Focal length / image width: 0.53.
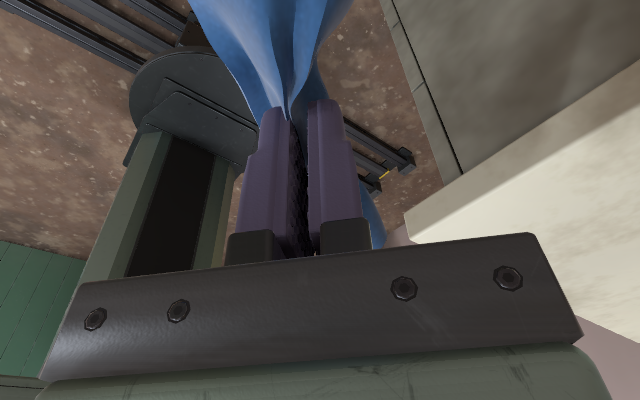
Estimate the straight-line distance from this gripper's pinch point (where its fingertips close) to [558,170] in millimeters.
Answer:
190

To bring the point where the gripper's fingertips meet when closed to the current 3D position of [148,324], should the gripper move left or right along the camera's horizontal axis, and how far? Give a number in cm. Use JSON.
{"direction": "left", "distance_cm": 2.9}

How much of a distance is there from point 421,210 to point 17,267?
228.5 cm

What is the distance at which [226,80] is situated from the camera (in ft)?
2.95

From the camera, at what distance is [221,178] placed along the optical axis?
3.408ft

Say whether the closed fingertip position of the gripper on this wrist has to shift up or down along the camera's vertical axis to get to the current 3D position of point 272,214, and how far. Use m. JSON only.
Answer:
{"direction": "down", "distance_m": 0.025}

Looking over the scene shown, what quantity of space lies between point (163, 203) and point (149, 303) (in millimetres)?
883

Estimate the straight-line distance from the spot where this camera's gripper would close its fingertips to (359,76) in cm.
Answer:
112.3

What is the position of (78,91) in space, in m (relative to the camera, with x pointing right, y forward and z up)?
(-0.819, 1.173, 0.368)

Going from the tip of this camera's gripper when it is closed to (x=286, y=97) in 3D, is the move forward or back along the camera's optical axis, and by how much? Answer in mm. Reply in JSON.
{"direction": "back", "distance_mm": 26}

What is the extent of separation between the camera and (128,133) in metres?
1.32

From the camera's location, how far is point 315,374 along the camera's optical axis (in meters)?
0.06

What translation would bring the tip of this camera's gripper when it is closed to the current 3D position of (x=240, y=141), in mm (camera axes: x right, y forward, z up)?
(-235, 910, 155)

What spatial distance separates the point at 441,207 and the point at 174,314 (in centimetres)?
24.4

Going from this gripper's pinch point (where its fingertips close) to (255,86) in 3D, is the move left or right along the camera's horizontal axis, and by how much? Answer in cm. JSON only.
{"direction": "left", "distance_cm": 2.0}

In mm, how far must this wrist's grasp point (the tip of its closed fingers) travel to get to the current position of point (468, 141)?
208

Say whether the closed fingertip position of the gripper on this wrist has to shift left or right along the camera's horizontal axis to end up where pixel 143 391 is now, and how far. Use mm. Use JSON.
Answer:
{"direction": "left", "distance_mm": 26}

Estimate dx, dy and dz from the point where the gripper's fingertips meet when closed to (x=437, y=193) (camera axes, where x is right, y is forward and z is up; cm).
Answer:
(10.0, 15.5, -1.6)

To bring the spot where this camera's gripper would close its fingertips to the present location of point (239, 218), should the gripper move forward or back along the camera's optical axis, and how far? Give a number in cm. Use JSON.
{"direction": "back", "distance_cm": 4.2}

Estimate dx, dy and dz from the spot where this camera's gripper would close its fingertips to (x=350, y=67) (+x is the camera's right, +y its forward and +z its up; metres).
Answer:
(0.104, 1.014, 0.417)
